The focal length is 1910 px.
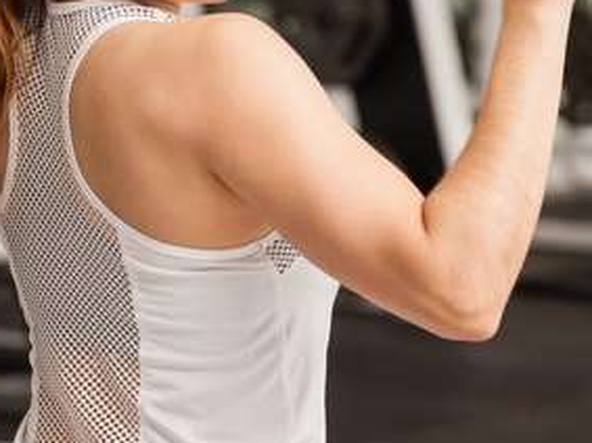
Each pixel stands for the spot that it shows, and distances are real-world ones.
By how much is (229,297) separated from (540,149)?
0.24 metres

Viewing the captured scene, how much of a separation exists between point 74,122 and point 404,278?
0.28 metres

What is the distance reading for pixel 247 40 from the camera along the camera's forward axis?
4.09ft

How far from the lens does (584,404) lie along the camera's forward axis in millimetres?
4570

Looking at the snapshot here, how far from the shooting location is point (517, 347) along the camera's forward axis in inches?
207

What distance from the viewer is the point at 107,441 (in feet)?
4.51

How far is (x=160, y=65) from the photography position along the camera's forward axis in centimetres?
128

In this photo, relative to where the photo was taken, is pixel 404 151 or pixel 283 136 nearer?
pixel 283 136

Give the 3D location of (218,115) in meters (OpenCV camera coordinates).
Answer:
(-0.05, -0.07, 1.24)

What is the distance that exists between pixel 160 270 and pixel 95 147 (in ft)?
0.32

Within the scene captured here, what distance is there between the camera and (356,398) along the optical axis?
4.65 metres

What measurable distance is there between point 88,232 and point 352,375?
361cm

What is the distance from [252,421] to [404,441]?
9.39ft

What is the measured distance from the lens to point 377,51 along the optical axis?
610 centimetres

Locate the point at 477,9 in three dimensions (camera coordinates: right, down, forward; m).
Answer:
(0.76, -0.88, 7.89)

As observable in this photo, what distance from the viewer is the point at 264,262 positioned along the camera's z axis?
1.33 meters

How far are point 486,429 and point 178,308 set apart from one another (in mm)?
3059

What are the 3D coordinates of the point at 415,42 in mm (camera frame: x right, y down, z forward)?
(377, -566, 6023)

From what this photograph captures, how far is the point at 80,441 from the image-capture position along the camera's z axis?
1407 mm

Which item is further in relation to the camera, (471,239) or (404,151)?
(404,151)
